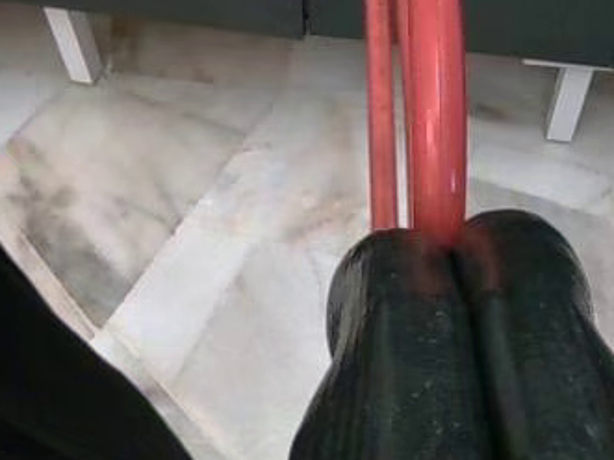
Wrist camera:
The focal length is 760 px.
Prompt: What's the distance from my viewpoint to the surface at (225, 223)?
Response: 101.7 cm

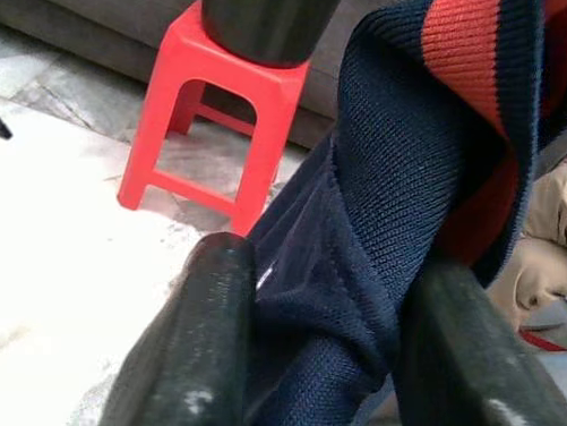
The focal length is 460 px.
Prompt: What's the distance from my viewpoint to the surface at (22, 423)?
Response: 69.8 cm

